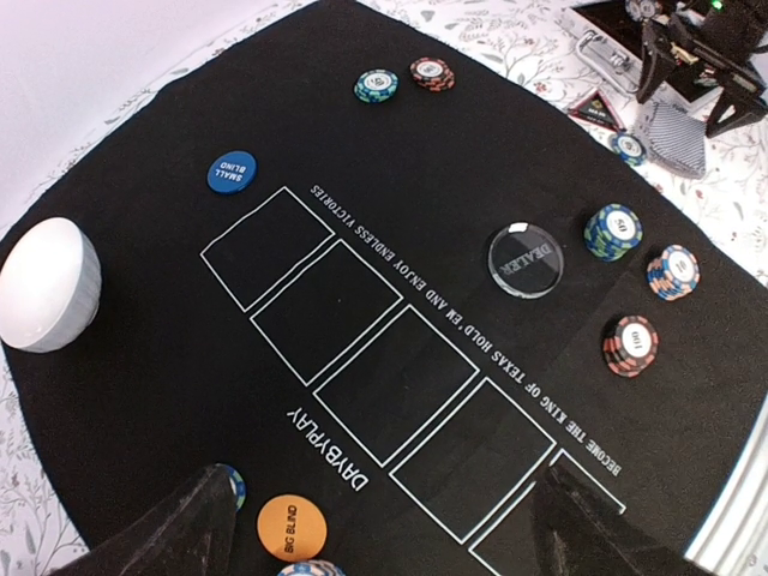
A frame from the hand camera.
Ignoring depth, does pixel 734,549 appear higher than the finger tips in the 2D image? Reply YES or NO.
NO

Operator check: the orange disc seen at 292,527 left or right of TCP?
left

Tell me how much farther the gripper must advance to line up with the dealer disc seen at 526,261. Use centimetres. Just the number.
21.8

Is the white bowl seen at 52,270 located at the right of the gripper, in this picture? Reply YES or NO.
NO

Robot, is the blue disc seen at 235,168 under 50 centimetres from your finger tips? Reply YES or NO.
YES

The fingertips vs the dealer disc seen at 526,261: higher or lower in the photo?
lower

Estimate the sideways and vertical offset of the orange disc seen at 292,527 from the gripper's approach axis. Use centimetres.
6.0 to the left / 16.5 down

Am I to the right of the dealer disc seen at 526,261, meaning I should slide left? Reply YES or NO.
NO

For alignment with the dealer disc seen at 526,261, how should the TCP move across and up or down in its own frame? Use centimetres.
11.1 to the right / 2.7 down

